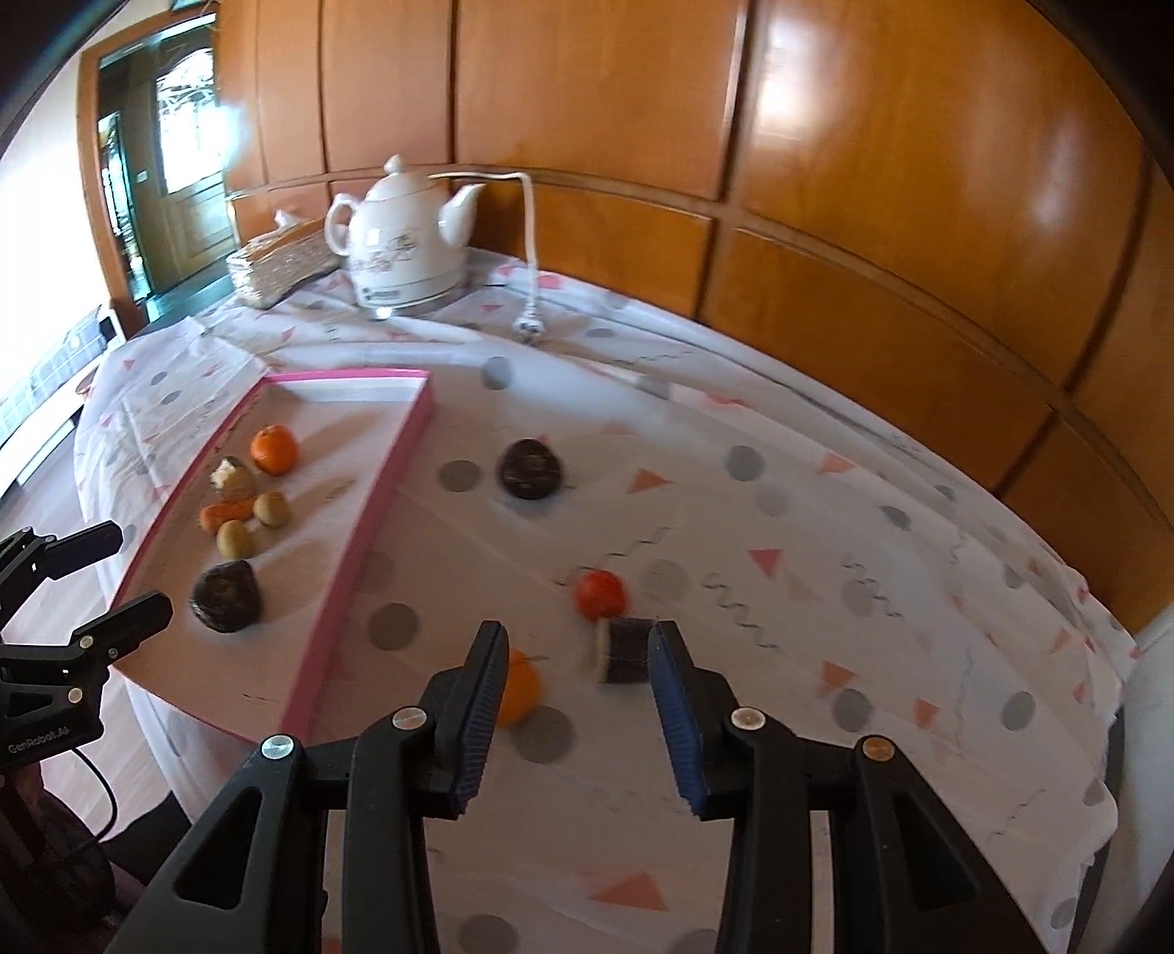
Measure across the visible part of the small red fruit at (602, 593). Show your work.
Actual size ≈ 2.9 cm
Edges: (574, 600), (625, 588)
Size in the image = sqrt((625 - 574)^2 + (600 - 588)^2) = 52 px
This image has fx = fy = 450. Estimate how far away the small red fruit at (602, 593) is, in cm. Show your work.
Distance = focal length * actual size / size in the image = 450 * 2.9 / 52 = 25.1 cm
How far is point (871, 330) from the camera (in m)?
0.34
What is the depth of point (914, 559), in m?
0.28
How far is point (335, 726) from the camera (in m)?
0.20
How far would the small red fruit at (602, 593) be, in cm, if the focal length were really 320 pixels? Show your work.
Distance = focal length * actual size / size in the image = 320 * 2.9 / 52 = 17.8 cm
